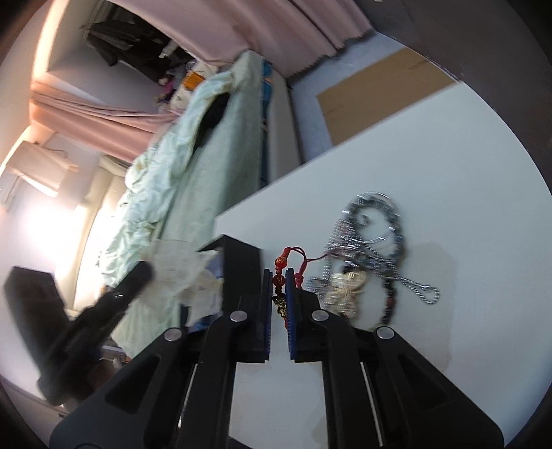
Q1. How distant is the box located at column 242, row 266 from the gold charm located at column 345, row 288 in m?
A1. around 0.118m

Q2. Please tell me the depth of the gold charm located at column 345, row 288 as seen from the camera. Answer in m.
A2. around 0.173m

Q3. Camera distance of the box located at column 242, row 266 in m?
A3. around 0.235m

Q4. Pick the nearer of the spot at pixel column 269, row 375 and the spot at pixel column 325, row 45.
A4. the spot at pixel column 269, row 375

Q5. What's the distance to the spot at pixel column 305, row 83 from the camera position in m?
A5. around 1.300m

